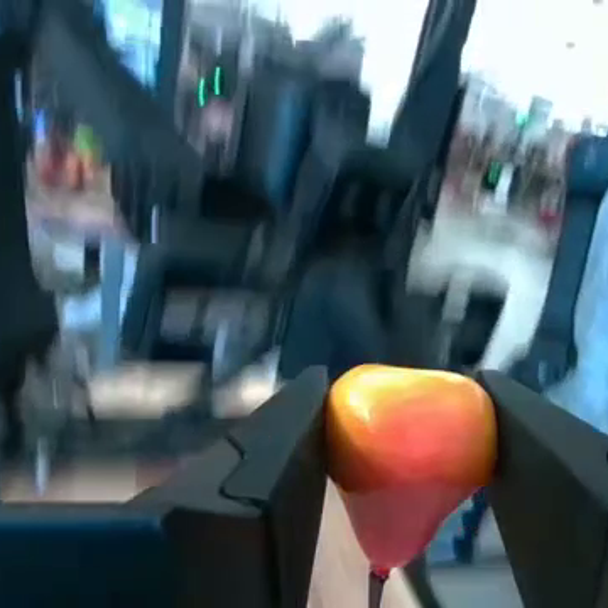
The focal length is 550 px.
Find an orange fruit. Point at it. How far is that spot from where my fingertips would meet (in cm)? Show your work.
Where the fingertips would meet: at (403, 404), depth ≈ 11.0 cm
Orange fruit: at (411, 448), depth ≈ 8.5 cm
Forward = object depth - fingertip depth = 8.5 - 11.0 = -2.5 cm
Right of the fingertips ≈ -0.1 cm
Down from the fingertips ≈ 0.2 cm
Distance = √(forward² + right² + down²) = √((-2.5)² + (-0.1)² + 0.2²) = 2.5 cm
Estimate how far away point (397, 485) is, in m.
0.086
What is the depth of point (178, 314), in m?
0.234
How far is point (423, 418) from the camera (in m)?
0.086
